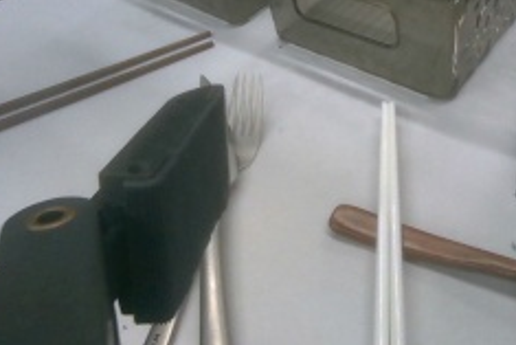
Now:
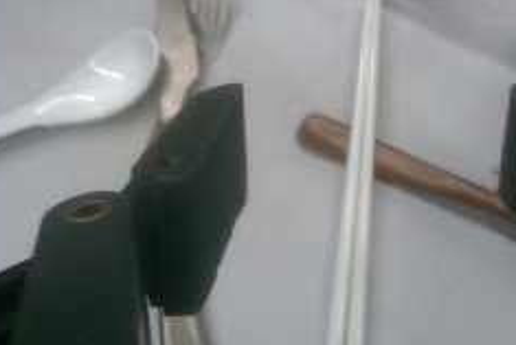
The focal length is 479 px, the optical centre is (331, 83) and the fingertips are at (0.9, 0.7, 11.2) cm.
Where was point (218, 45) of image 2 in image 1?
[253, 153]
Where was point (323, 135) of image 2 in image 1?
[353, 224]
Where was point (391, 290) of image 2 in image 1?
out of view
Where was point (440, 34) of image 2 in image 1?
[449, 134]
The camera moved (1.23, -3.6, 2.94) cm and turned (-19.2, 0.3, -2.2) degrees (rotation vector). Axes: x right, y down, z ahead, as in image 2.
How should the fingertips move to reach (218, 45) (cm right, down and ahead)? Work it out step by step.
In image 1: (253, 153)
Lens distortion: small
Without the rotation = (253, 153) rotated by (19.2, -0.3, 2.2) degrees = (250, -12)
Disparity in y = -12 - 45 = -57 px
Pixels from centre = -12 - 83 = -95 px
Depth = (focal length * move down - pixels from centre * move ahead) / disparity = (479 * (-3.6) - (-95) * 2.94) / (-57) = (-1724.4 - (-279.3)) / (-57) = -1445.1 / (-57) = 25.4 cm
Right of the camera = (x - centre x) * depth / focal length = (218 - 331) * 25.4 / 479 = -6.0 cm
Down from the camera = (y - centre y) * depth / focal length = (45 - 83) * 25.4 / 479 = -2.0 cm
From the fingertips = (right, down, depth) - fingertips = (-6.0, -2.0, 25.4) - (0.9, 0.7, 11.2) = (-6.9, -2.7, 14.2) cm
Between the fingers? no
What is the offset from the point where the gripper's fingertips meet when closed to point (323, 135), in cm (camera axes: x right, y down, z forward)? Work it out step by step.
In image 1: (353, 224)
Lens distortion: small
Without the rotation = (353, 224) rotated by (19.2, -0.3, 2.2) degrees = (347, 60)
Disparity in y = 60 - 135 = -75 px
Pixels from centre = 60 - 83 = -23 px
Depth = (focal length * move down - pixels from centre * move ahead) / disparity = (479 * (-3.6) - (-23) * 2.94) / (-75) = (-1724.4 - (-67.62)) / (-75) = -1656.78 / (-75) = 22.1 cm
Right of the camera = (x - centre x) * depth / focal length = (323 - 331) * 22.1 / 479 = -0.4 cm
Down from the camera = (y - centre y) * depth / focal length = (135 - 83) * 22.1 / 479 = 2.4 cm
From the fingertips = (right, down, depth) - fingertips = (-0.4, 2.4, 22.1) - (0.9, 0.7, 11.2) = (-1.3, 1.7, 10.9) cm
Between the fingers? no
